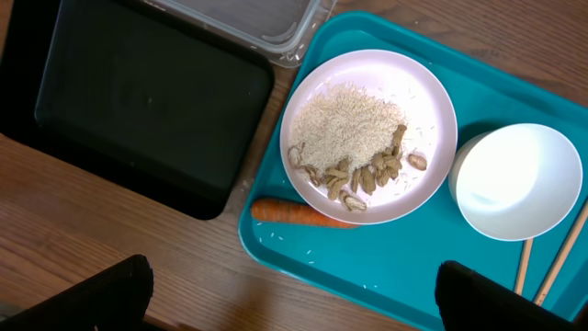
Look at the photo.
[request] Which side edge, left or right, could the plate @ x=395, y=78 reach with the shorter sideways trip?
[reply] right
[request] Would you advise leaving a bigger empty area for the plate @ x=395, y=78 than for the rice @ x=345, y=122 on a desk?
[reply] yes
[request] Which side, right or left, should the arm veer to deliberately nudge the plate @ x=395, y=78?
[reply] right
